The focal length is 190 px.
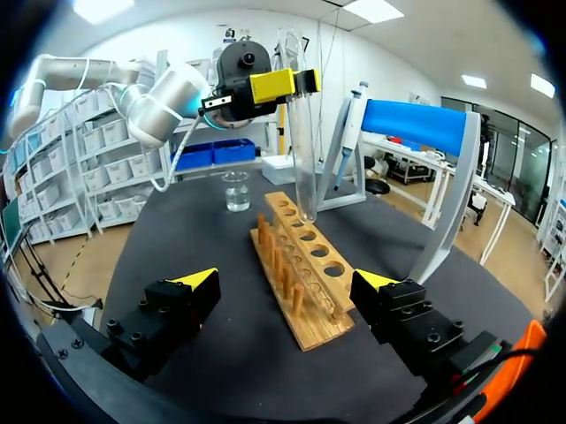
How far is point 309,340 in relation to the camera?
164 mm

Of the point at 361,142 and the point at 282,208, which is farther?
the point at 361,142

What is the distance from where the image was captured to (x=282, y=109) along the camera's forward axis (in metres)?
1.632

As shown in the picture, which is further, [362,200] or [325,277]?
[362,200]

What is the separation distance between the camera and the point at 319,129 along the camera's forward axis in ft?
8.305

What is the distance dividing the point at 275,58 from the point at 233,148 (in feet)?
3.367

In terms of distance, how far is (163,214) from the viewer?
1.412 ft

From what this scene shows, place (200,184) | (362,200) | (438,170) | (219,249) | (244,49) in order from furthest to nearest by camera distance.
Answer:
(438,170)
(200,184)
(362,200)
(219,249)
(244,49)

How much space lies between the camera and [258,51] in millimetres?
181

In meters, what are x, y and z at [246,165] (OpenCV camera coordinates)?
(-0.504, -0.505, 2.251)

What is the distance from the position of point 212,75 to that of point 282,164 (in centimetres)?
162.2

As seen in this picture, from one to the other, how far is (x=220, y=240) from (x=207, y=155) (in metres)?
1.506

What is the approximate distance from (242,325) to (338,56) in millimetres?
3234

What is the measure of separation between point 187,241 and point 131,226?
200.1 centimetres

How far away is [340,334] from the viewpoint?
17.3 centimetres

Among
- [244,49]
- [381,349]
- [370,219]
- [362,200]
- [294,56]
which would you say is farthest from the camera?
[362,200]

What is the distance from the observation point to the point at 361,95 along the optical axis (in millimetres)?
288

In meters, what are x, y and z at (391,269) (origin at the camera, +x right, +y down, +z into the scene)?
(0.177, 0.108, 0.268)

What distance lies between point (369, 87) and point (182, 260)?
3.514m

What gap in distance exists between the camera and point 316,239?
215mm

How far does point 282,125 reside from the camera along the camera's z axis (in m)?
1.711

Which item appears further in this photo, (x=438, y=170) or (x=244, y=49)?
(x=438, y=170)

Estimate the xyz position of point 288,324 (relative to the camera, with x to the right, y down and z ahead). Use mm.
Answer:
(2, 146, 197)
